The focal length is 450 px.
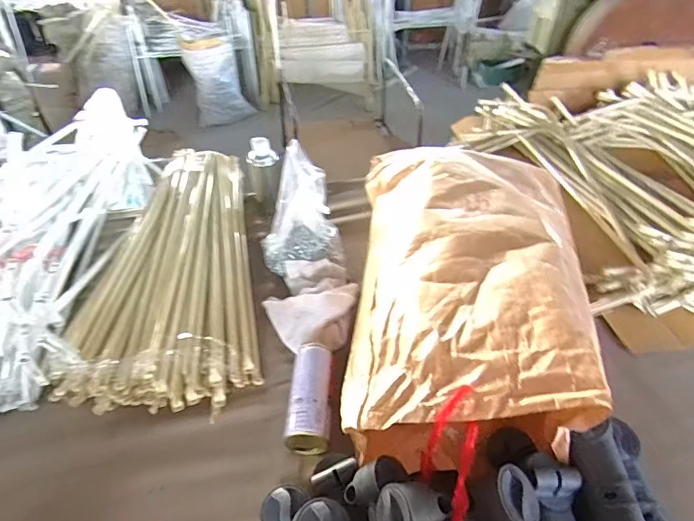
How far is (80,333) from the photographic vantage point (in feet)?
2.606

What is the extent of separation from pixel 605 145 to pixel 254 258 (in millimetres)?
1058

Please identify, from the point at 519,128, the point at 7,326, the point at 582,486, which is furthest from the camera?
the point at 519,128

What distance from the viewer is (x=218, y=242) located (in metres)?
0.957

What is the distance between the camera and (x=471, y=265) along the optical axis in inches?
25.12

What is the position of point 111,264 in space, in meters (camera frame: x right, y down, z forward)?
(-0.476, 0.008, 0.919)

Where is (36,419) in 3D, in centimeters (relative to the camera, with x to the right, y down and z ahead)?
(-49.6, 25.3, 72.5)

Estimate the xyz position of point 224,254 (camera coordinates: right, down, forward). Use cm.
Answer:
(-25.3, -1.3, 94.0)

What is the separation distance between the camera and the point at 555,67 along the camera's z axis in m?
1.357

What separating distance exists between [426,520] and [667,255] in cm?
67.1

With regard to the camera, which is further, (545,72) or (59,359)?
(545,72)

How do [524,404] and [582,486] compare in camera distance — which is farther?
[582,486]

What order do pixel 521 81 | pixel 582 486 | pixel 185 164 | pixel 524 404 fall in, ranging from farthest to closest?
pixel 521 81
pixel 185 164
pixel 582 486
pixel 524 404

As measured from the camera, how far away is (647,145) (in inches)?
50.46

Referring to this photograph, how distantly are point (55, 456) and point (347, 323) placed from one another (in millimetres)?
501

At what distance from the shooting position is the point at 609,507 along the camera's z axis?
52.3 centimetres

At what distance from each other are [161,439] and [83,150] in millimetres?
944

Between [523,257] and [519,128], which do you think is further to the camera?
[519,128]

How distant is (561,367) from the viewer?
49.2 cm

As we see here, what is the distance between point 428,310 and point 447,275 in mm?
61

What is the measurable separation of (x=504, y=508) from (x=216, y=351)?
0.494 metres

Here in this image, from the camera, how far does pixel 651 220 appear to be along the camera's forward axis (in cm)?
99.6

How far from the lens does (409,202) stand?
0.865 metres
